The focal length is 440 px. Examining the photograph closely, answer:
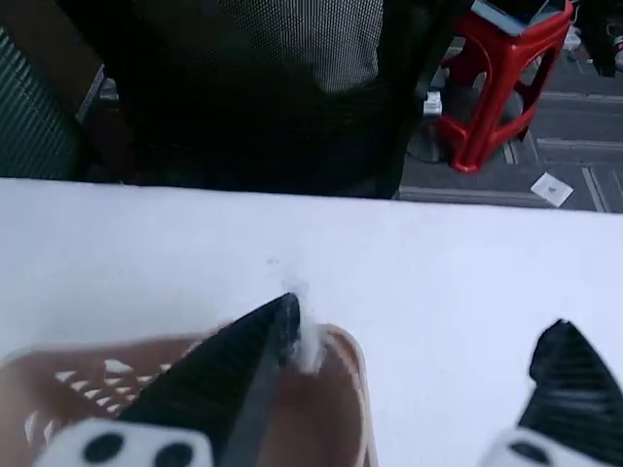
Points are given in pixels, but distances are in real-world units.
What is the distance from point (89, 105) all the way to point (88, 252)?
890mm

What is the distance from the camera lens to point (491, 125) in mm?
1148

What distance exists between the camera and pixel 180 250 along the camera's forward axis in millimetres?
381

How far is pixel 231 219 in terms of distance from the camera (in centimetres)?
39.8

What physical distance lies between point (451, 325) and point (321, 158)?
392 mm

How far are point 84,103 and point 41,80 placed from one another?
0.462ft

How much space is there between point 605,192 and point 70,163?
143.5cm

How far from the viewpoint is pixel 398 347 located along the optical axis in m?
0.34

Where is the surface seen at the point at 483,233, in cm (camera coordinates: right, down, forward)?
(14.6, 0.0, 39.5)

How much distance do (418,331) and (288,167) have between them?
15.80 inches

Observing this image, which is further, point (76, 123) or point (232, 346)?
point (76, 123)

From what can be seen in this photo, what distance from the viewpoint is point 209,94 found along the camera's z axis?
0.57 metres

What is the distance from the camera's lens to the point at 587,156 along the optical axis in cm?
129.1

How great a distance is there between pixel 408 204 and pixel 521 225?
0.10m

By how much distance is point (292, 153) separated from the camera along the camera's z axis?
66.1cm

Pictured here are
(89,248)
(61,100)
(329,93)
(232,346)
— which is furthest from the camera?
(61,100)

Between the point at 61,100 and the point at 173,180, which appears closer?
the point at 173,180

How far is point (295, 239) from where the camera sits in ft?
1.27

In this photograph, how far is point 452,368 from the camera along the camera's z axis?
334mm

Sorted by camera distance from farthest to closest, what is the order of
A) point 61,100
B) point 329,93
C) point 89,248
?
point 61,100 > point 329,93 > point 89,248

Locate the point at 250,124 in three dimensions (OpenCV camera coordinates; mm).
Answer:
(-97, -153, 613)

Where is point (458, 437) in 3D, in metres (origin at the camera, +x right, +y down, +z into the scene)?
(0.097, 0.143, 0.309)

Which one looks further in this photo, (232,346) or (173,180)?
(173,180)
